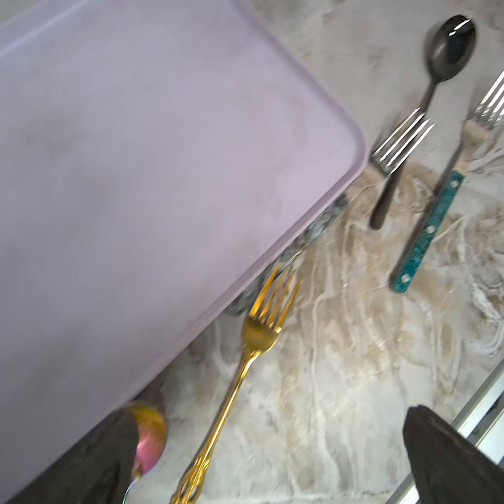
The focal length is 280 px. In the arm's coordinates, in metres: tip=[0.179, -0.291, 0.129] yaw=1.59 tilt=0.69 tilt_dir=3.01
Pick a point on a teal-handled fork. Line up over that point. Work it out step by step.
Teal-handled fork: at (499, 98)
Spot straight below the gripper: (253, 367)
Gap right in the picture ≈ 0.236 m
Gap up in the picture ≈ 0.231 m
Picture right, in the arm's axes = (cos(yaw), sin(yaw)) = (cos(1.59), sin(1.59)) = (-0.019, 1.000)
Picture up, in the arm's axes = (-sin(yaw), cos(yaw)) = (-1.000, -0.019)
Move = gap right × picture right + gap up × picture up = 0.236 × (-0.019, 1.000) + 0.231 × (-1.000, -0.019) = (-0.235, 0.232) m
Target = tip + move = (0.179, -0.291) + (-0.235, 0.232) = (-0.056, -0.059) m
Distance to move = √((-0.235)² + 0.232²) = 0.330 m
Lined up before moving (within 0.02 m)? 0.330 ≥ 0.02, so no
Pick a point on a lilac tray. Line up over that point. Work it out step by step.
Lilac tray: at (104, 165)
Spot straight below the gripper: (253, 367)
Gap right in the picture ≈ -0.116 m
Gap up in the picture ≈ 0.141 m
Picture right, in the arm's axes = (cos(yaw), sin(yaw)) = (cos(1.59), sin(1.59)) = (-0.019, 1.000)
Picture up, in the arm's axes = (-sin(yaw), cos(yaw)) = (-1.000, -0.019)
Move = gap right × picture right + gap up × picture up = -0.116 × (-0.019, 1.000) + 0.141 × (-1.000, -0.019) = (-0.139, -0.119) m
Target = tip + move = (0.179, -0.291) + (-0.139, -0.119) = (0.040, -0.410) m
Distance to move = √((-0.139)² + (-0.119)²) = 0.183 m
Lined up before moving (within 0.02 m)? 0.183 ≥ 0.02, so no
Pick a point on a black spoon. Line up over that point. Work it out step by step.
Black spoon: at (449, 51)
Spot straight below the gripper: (253, 367)
Gap right in the picture ≈ 0.173 m
Gap up in the picture ≈ 0.256 m
Picture right, in the arm's axes = (cos(yaw), sin(yaw)) = (cos(1.59), sin(1.59)) = (-0.019, 1.000)
Picture up, in the arm's axes = (-sin(yaw), cos(yaw)) = (-1.000, -0.019)
Move = gap right × picture right + gap up × picture up = 0.173 × (-0.019, 1.000) + 0.256 × (-1.000, -0.019) = (-0.259, 0.168) m
Target = tip + move = (0.179, -0.291) + (-0.259, 0.168) = (-0.080, -0.123) m
Distance to move = √((-0.259)² + 0.168²) = 0.309 m
Lined up before moving (within 0.02 m)? 0.309 ≥ 0.02, so no
